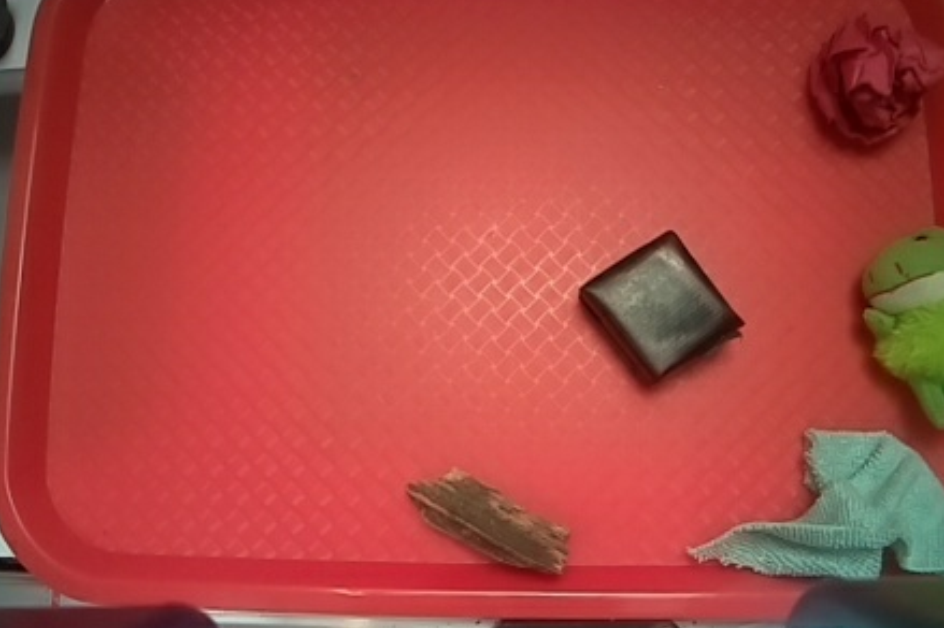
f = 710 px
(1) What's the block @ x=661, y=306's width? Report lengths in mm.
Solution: 45
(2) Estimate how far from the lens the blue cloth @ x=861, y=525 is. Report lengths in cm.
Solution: 27.6
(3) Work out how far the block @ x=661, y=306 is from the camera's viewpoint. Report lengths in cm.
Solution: 27.7
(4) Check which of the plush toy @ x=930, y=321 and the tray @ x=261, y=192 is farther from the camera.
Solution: tray
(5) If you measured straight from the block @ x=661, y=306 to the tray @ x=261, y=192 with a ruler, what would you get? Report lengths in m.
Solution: 0.181
